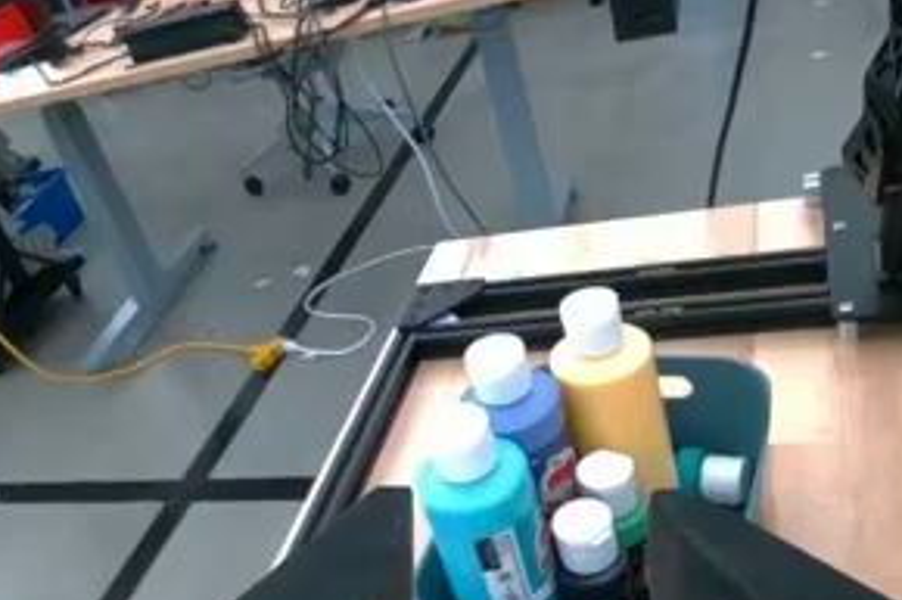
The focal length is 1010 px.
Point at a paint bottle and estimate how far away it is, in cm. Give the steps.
Pixel: (604, 355)
Edge pixels: (567, 400), (659, 382)
Size in the image = √((659 - 567)² + (400 - 382)²) = 94 px
Real size ≈ 4.3 cm
Depth = focal length · real size / size in the image = 1010 · 4.3 / 94 = 46.2 cm
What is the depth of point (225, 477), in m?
2.226
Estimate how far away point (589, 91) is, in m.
3.494
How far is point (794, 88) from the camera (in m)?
3.110
